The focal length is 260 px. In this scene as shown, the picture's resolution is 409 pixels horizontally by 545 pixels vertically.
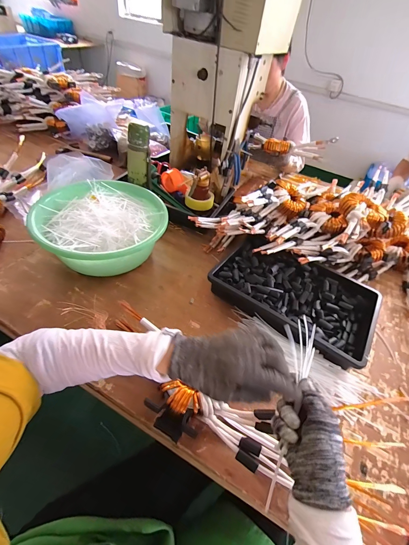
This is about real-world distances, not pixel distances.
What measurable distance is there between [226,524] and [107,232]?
2.079 ft

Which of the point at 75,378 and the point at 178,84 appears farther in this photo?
the point at 178,84

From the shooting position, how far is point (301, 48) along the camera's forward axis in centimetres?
210.4

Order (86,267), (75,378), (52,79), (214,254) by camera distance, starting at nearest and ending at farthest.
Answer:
(75,378) < (86,267) < (214,254) < (52,79)

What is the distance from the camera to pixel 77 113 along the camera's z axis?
1.068m

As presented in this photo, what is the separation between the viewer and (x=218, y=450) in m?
0.419

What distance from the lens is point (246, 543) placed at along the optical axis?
0.428 meters

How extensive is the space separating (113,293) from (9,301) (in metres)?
0.213

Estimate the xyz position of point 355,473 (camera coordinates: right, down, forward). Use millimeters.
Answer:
(249, 333, 427)

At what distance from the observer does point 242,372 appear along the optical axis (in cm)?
28.6

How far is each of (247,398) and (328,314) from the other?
41.8 centimetres

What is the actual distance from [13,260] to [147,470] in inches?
22.97

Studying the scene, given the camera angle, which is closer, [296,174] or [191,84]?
[191,84]

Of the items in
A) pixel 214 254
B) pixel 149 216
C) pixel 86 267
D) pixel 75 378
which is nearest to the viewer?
pixel 75 378

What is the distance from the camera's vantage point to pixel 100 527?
1.348 feet

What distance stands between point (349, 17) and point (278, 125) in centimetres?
157.0

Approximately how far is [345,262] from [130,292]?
2.010 feet

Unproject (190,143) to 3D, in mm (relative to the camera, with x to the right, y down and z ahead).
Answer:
(-58, -539, 1075)

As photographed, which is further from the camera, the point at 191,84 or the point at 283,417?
the point at 191,84

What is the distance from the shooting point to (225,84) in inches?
30.30

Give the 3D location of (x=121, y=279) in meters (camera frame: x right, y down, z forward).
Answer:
(-0.209, 0.018, 0.650)

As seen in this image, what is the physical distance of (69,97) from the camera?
3.900 ft

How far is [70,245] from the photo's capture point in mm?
584
